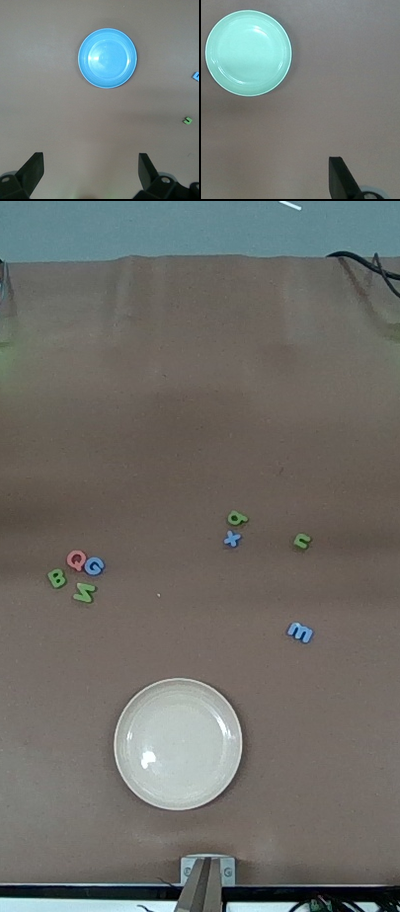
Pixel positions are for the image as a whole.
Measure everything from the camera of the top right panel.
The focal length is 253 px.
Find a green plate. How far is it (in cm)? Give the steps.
Position in the image: (248, 53)
Opposite edges: (205, 53), (292, 53)
Size in pixels = 292 − 205 = 87 px
True size ≈ 19.9 cm
Depth = focal length × true size / size in pixels = 253 × 19.9 / 87 = 57.9 cm
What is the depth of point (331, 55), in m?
0.600
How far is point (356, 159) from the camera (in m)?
0.642
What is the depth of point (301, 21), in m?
0.588
